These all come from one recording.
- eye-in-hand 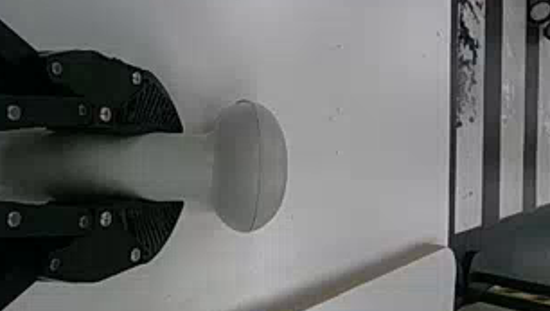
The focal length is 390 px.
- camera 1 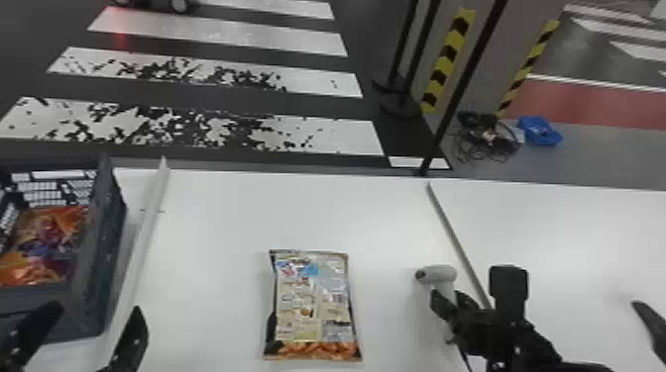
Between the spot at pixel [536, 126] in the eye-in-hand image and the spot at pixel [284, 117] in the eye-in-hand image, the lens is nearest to the spot at pixel [284, 117] in the eye-in-hand image.
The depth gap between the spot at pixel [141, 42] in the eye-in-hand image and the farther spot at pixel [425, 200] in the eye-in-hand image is 0.208 meters.
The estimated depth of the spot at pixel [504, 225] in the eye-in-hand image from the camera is 2.733 meters.
